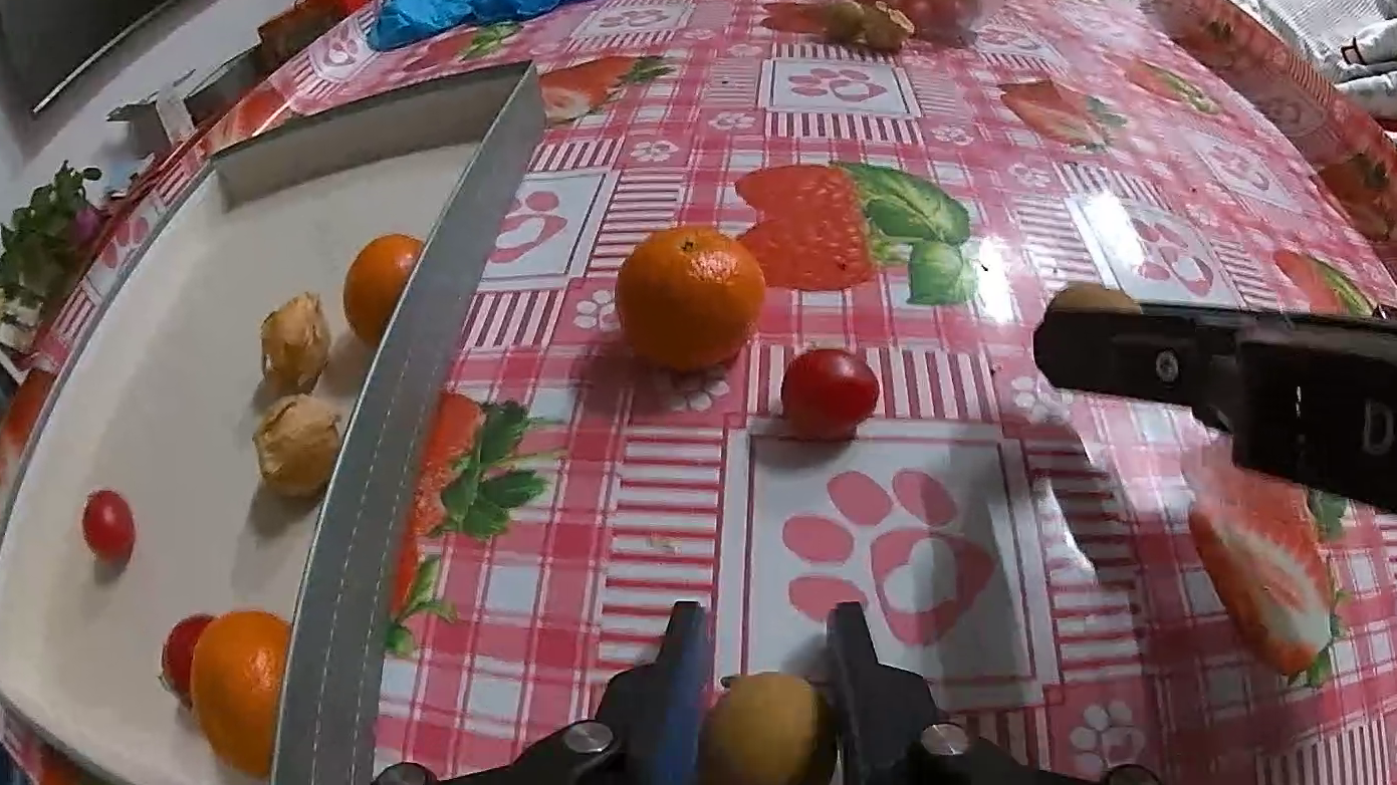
Operator: Grasp planning: width of the cherry tomato? Tell me briefly.
Robot: The cherry tomato is approximately 24 millimetres in width.
Operator: The small yellow-brown fruit is how far from the camera? Tell me briefly.
Robot: Looking through the camera, the small yellow-brown fruit is about 95 millimetres away.
